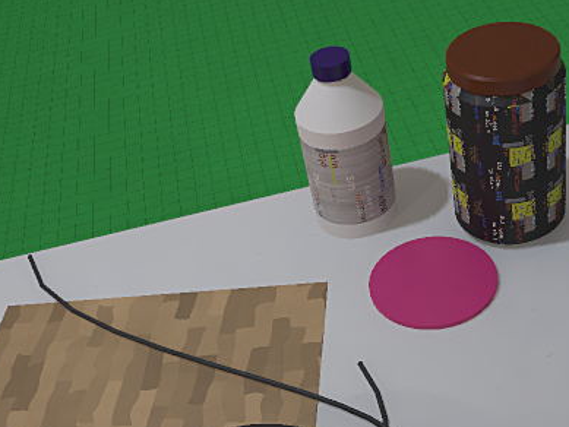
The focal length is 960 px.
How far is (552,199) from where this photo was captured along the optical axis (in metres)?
0.709

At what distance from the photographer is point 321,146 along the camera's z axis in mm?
723

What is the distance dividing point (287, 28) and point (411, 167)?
1903mm

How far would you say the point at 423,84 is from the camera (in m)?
2.331

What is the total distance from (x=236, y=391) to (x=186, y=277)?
0.135m

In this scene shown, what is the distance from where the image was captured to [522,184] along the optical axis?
690 millimetres

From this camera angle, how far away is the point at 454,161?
71.5cm

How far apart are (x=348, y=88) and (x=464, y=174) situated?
0.107 meters

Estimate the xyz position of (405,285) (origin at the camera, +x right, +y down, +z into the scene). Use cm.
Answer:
(9.1, 5.4, 71.5)

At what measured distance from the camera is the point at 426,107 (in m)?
2.250

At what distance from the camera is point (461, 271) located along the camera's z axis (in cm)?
71.6

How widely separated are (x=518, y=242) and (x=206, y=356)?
0.819ft

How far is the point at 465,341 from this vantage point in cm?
66.7

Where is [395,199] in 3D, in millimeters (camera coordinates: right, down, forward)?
(91, -11, 783)
